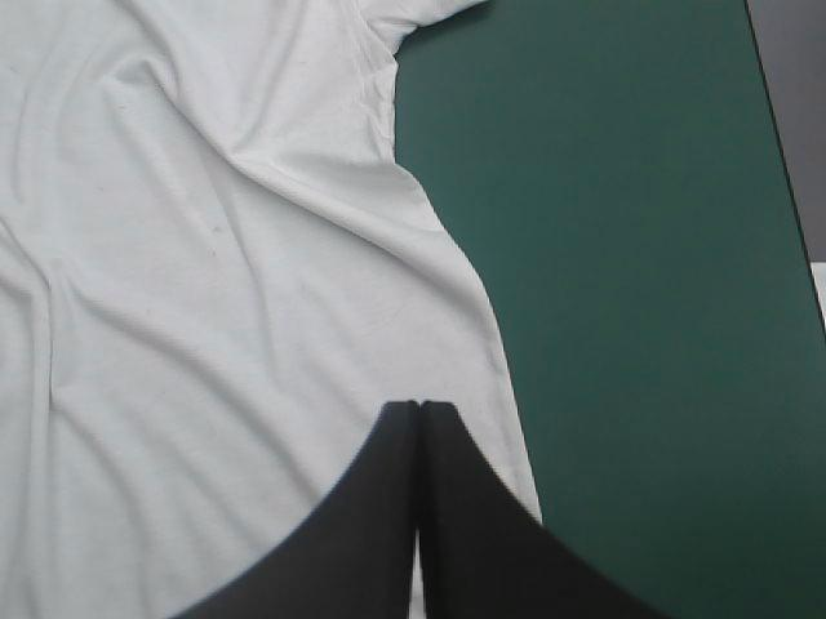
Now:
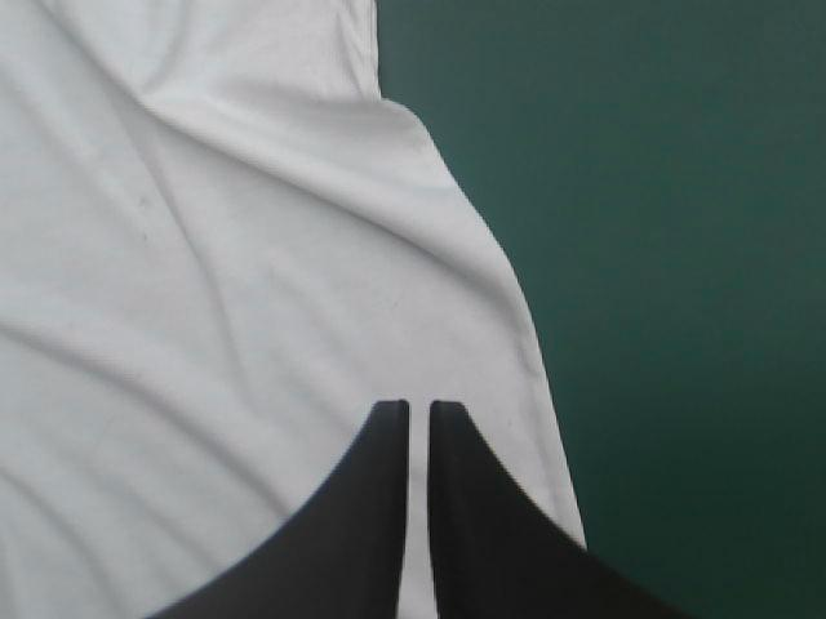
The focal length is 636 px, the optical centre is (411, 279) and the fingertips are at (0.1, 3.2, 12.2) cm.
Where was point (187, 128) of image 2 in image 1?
[258, 177]
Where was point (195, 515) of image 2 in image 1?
[221, 469]
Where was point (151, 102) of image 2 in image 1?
[236, 160]
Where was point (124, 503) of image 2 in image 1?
[165, 455]
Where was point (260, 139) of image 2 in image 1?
[307, 188]
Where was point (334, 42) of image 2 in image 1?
[364, 131]
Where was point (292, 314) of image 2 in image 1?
[316, 316]
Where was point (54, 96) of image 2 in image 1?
[165, 155]
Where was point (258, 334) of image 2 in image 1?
[289, 329]
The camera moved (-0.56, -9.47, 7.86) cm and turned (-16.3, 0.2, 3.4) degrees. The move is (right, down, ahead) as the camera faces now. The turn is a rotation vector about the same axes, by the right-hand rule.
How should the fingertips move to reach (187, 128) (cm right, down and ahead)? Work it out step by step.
Match in image 1: (258, 177)
Lens distortion: small
Without the rotation = (258, 177) rotated by (16.3, -0.2, -3.4) degrees = (230, -13)
Disparity in y = -13 - 128 = -141 px
Pixels from centre = -13 - 279 = -292 px
Depth = (focal length * move down - pixels from centre * move ahead) / disparity = (636 * (-9.47) - (-292) * 7.86) / (-141) = (-6022.92 - (-2295.12)) / (-141) = -3727.8 / (-141) = 26.4 cm
Right of the camera = (x - centre x) * depth / focal length = (187 - 411) * 26.4 / 636 = -9.3 cm
Down from the camera = (y - centre y) * depth / focal length = (128 - 279) * 26.4 / 636 = -6.3 cm
Offset = (right, down, depth) - fingertips = (-9.3, -6.3, 26.4) - (0.1, 3.2, 12.2) = (-9.4, -9.5, 14.2) cm
Between the fingers? no
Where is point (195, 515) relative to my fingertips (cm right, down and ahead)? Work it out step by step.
Match in image 1: (221, 469)
Lens distortion: small
Without the rotation = (221, 469) rotated by (16.3, -0.2, -3.4) degrees = (233, 293)
Disparity in y = 293 - 515 = -222 px
Pixels from centre = 293 - 279 = 14 px
Depth = (focal length * move down - pixels from centre * move ahead) / disparity = (636 * (-9.47) - 14 * 7.86) / (-222) = (-6022.92 - 110.04) / (-222) = -6132.96 / (-222) = 27.6 cm
Right of the camera ~ -9.3 cm
Down from the camera ~ 10.1 cm
Offset = (right, down, depth) - fingertips = (-9.3, 10.1, 27.6) - (0.1, 3.2, 12.2) = (-9.4, 6.9, 15.4) cm
Between the fingers? no
